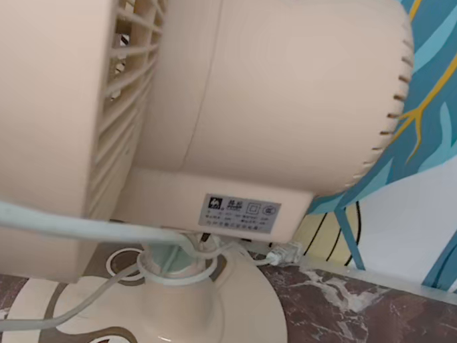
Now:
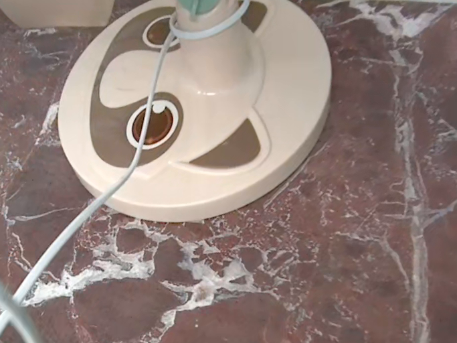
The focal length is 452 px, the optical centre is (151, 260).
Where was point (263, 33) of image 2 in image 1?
[223, 284]
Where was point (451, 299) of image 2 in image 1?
out of view
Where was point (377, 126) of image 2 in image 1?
out of view
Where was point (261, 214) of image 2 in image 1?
out of view
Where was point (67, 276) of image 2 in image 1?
out of view
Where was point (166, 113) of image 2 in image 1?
out of view
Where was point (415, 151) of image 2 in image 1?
out of view
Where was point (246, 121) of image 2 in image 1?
out of view
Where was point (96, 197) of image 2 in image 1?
out of view
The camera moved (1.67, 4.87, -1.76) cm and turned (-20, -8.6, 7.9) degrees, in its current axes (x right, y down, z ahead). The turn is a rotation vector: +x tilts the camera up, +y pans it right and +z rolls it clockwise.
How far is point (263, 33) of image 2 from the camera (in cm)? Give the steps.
Match in image 1: (223, 284)
Lens distortion: small, but non-square pixels can throw off triangulation
Depth ≈ 35.6 cm
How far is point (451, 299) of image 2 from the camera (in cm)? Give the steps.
Match in image 1: out of view, so can't triangulate
Depth ≈ 26.0 cm
